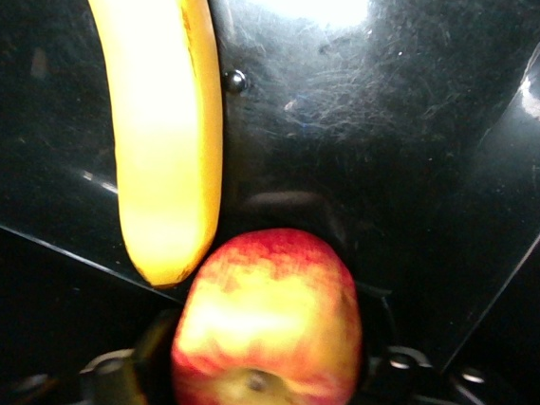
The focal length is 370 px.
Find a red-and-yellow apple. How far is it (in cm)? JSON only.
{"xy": [265, 322], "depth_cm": 11.1}
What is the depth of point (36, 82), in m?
0.157
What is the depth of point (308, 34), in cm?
14.4
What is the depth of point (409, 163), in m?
0.158
